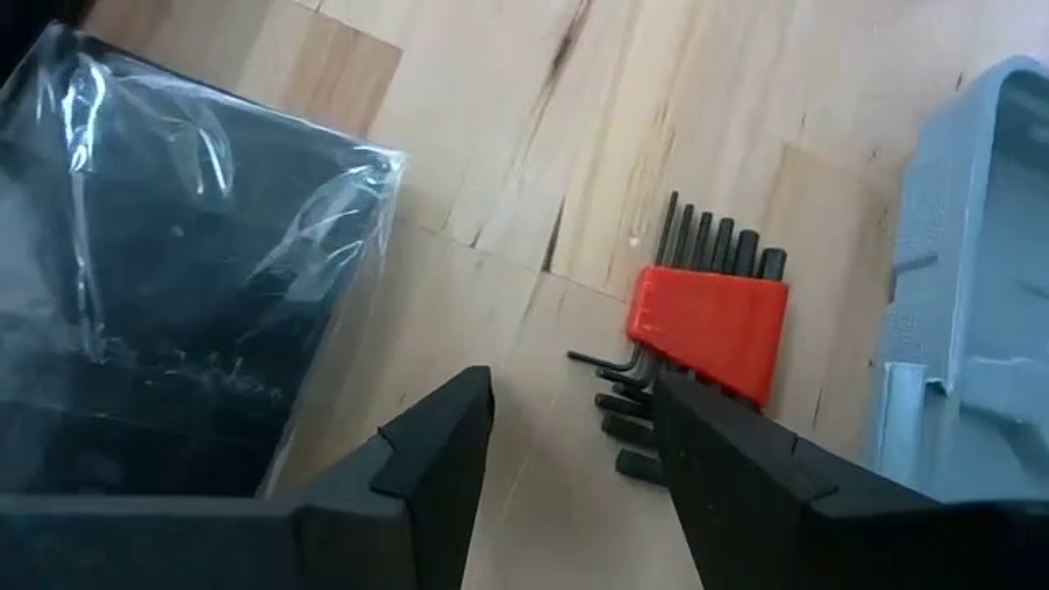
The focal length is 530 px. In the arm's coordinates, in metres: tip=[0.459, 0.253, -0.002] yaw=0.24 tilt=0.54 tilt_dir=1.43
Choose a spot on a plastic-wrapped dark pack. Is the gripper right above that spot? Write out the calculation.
Plastic-wrapped dark pack: at (164, 281)
Spot straight below the gripper: (578, 392)
Gap right in the picture ≈ -0.073 m
Gap up in the picture ≈ 0.019 m
Picture right, in the arm's axes = (cos(yaw), sin(yaw)) = (cos(0.24), sin(0.24)) = (0.971, 0.238)
Picture up, in the arm's axes = (-sin(yaw), cos(yaw)) = (-0.238, 0.971)
Move = gap right × picture right + gap up × picture up = -0.073 × (0.971, 0.238) + 0.019 × (-0.238, 0.971) = (-0.075, 0.001) m
Goal = tip + move = (0.459, 0.253) + (-0.075, 0.001) = (0.384, 0.254) m
Distance to move = √((-0.075)² + 0.001²) = 0.075 m
Lined up (within 0.02 m)? 0.075 ≥ 0.02, so no
